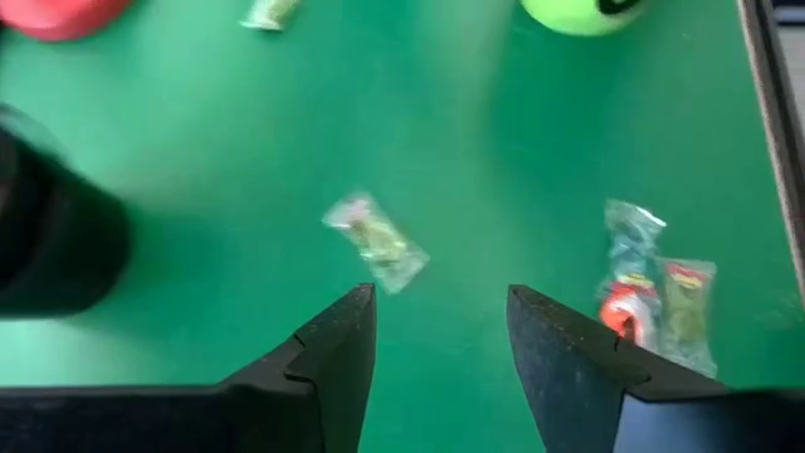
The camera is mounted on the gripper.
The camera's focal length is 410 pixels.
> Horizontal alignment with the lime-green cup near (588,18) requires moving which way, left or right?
Right.
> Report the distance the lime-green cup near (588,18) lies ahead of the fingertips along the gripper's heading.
0.264 m.
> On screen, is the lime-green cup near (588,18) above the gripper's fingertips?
Yes.
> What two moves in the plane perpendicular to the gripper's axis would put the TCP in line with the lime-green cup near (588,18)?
Right: 0.134 m and up: 0.104 m.
